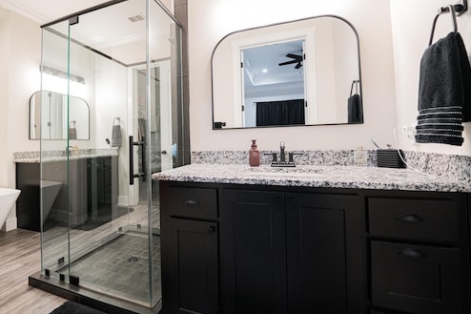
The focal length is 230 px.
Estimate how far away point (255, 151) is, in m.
1.749
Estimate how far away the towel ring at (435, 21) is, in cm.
100.1
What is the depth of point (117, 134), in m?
2.646
